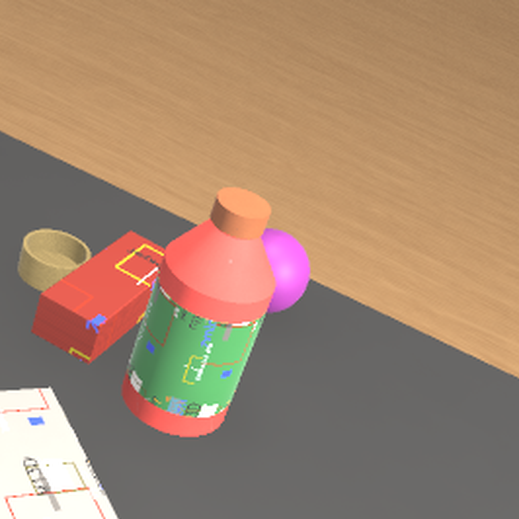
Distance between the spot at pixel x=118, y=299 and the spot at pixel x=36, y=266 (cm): 6.4 centimetres
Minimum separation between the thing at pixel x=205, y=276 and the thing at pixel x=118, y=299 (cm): 2.2 centimetres
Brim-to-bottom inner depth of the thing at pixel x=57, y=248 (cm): 1.5 centimetres
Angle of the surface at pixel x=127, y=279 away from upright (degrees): 90 deg
